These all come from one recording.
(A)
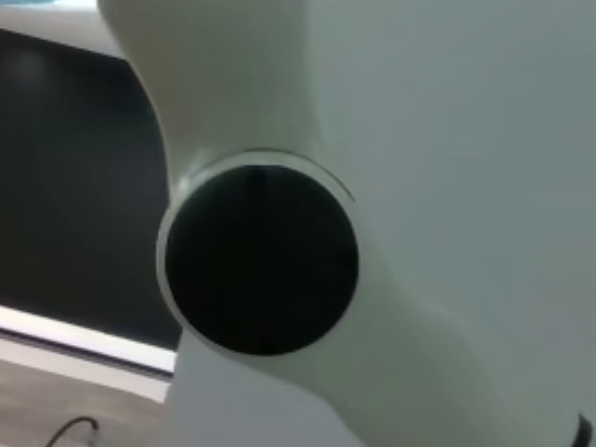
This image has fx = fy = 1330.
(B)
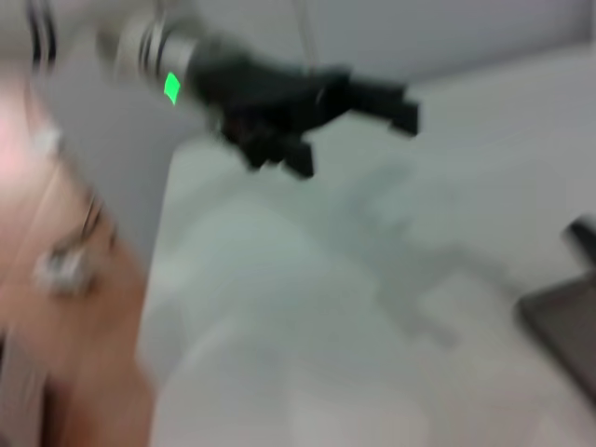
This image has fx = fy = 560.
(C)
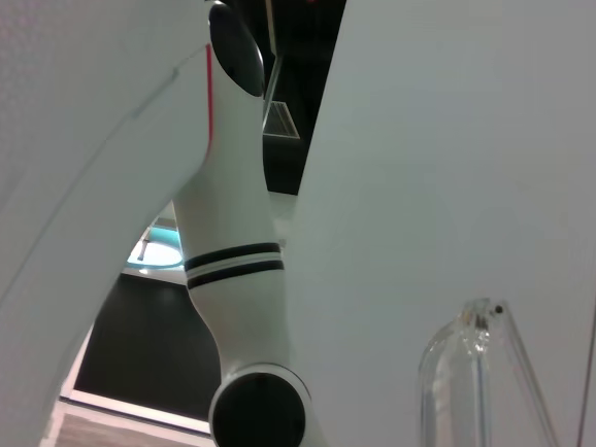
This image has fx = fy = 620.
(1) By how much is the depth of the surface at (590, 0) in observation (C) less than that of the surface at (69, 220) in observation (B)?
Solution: 1.420 m
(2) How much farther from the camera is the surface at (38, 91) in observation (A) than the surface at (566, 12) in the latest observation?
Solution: 4.336 m
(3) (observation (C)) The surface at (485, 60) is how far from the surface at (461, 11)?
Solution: ~0.090 m
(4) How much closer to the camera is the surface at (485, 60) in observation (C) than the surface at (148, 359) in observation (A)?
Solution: 4.131 m
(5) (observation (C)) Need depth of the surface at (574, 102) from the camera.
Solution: ~0.819 m
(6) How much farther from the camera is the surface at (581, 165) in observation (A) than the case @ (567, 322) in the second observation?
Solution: 0.361 m
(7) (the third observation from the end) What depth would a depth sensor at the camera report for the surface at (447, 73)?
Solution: ~0.804 m
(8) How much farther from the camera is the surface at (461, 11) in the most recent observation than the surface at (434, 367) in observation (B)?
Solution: 0.484 m
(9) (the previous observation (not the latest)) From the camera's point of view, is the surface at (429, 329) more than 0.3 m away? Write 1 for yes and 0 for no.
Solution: 1
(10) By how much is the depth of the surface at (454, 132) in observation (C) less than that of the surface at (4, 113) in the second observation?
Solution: 2.627 m
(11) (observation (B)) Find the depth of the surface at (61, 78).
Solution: ~0.787 m
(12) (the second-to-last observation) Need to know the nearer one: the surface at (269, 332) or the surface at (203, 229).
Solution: the surface at (269, 332)
